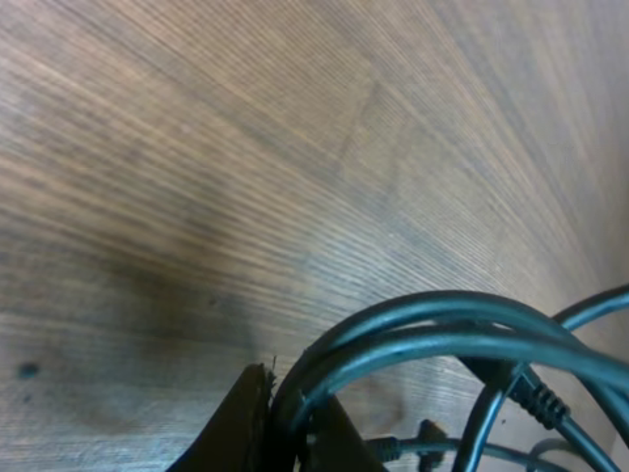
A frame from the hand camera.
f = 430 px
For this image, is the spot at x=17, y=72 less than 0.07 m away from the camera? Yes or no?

No.

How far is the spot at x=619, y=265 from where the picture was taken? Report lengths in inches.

Looks like 22.7 in.

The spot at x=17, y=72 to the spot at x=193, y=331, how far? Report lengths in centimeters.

Looks like 8.5 cm.

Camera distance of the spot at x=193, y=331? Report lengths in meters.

I'd say 0.134 m.

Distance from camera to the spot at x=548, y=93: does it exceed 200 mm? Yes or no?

Yes.

